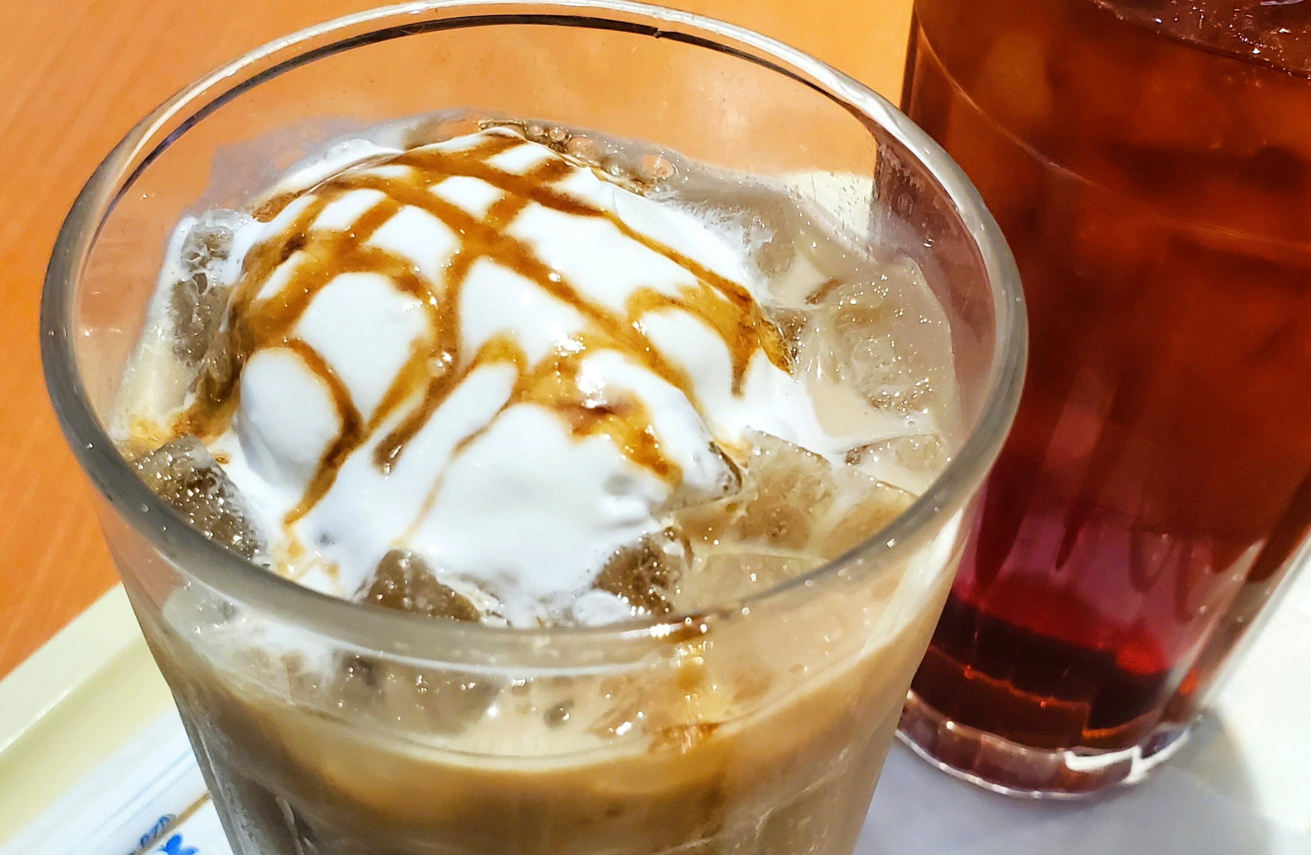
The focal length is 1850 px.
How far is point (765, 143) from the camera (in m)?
0.187
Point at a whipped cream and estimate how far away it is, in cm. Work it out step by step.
Pixel: (492, 369)
Edges: (172, 400), (890, 432)
Span in the image = sqrt((890 - 172)^2 + (432 - 400)^2) = 719 px
Physical span: about 6.1 cm
Depth = focal length * physical span / span in the image = 1850 * 6.1 / 719 = 15.7 cm
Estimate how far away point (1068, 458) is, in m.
0.193
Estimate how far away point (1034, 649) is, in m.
0.214
